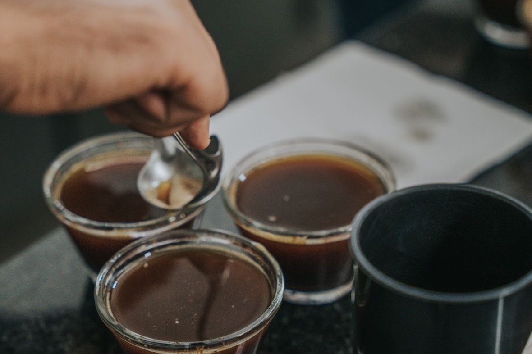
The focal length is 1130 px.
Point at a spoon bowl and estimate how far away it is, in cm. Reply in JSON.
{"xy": [181, 174], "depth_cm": 54.8}
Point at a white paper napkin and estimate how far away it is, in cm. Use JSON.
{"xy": [381, 116], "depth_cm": 72.6}
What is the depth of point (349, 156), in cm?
57.5
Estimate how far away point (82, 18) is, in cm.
41.3
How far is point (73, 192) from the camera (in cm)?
56.2
